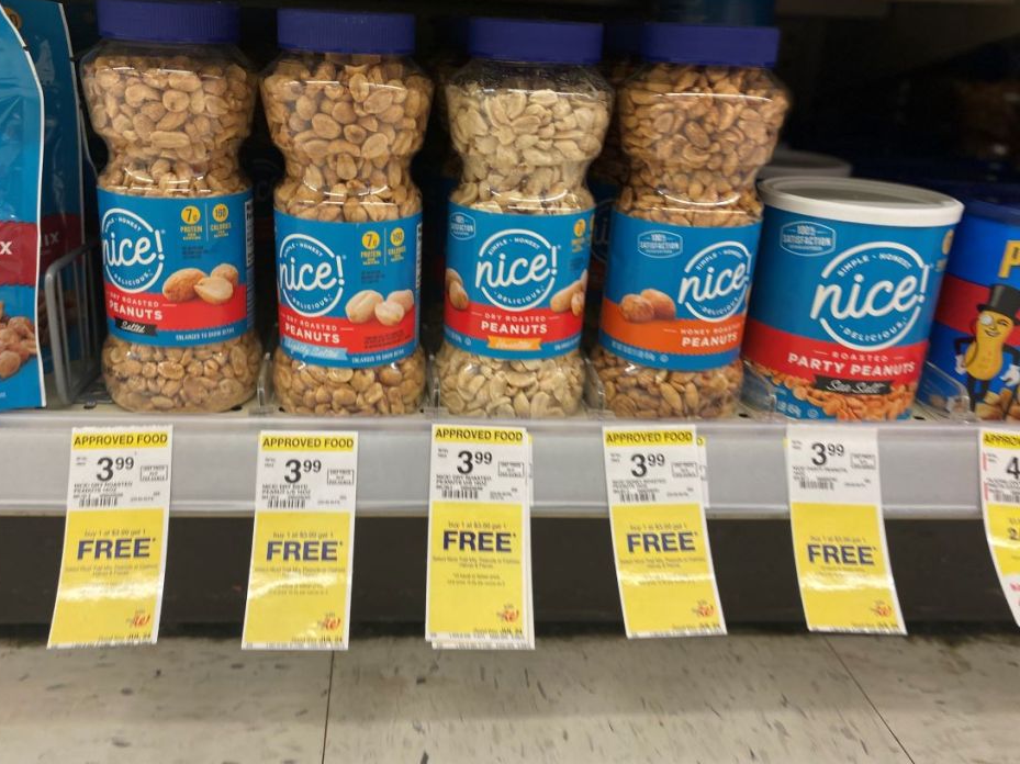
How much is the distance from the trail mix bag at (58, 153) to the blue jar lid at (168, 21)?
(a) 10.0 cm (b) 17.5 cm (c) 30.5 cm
a

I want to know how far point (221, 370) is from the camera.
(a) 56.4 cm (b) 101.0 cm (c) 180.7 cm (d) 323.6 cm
a

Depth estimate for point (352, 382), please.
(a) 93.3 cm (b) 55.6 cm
b

